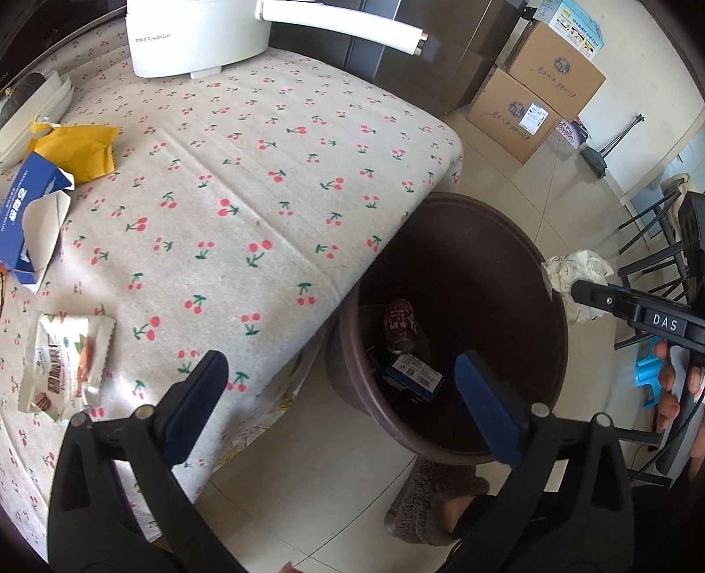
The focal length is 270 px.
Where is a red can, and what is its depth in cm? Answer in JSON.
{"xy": [400, 325], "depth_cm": 40.8}
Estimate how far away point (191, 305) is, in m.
0.13
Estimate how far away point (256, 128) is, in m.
0.20
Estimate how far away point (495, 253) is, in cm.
29.5
